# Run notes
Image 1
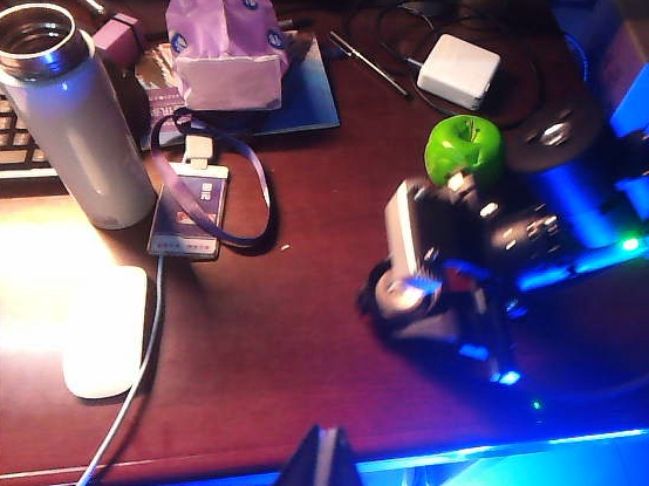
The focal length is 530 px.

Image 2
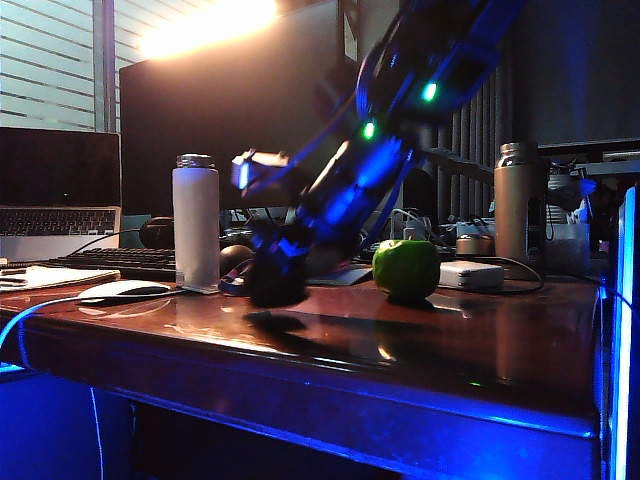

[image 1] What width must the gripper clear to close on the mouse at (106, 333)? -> About 2.8 inches across.
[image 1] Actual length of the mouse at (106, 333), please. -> Roughly 4.5 inches.
